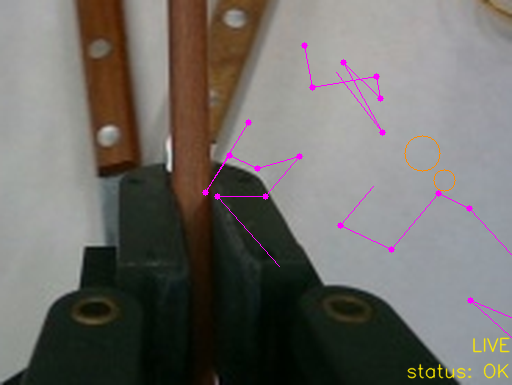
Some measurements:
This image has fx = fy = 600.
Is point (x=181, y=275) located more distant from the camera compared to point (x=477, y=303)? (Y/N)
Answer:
N
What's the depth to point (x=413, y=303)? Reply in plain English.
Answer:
Relative to the camera, point (x=413, y=303) sits at a depth of 17.3 cm.
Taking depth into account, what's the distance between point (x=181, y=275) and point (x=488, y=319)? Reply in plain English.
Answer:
Measured in 3D, the distance from point (x=181, y=275) to point (x=488, y=319) is 12.2 cm.
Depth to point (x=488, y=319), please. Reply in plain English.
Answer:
The camera's distance to point (x=488, y=319) comes out to 17.5 cm.
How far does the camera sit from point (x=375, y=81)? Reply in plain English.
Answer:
Point (x=375, y=81) lies at roughly 18.8 cm from the camera.
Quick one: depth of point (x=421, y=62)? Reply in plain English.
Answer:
Relative to the camera, point (x=421, y=62) sits at a depth of 19.1 cm.
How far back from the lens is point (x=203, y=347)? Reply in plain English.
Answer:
Along the camera's viewing axis, point (x=203, y=347) is 9.1 cm out.
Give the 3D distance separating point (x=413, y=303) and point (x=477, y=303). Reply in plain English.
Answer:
A string stretched from point (x=413, y=303) to point (x=477, y=303) would measure 1.7 cm.
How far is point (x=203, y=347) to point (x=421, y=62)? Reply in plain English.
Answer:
A string stretched from point (x=203, y=347) to point (x=421, y=62) would measure 13.1 cm.
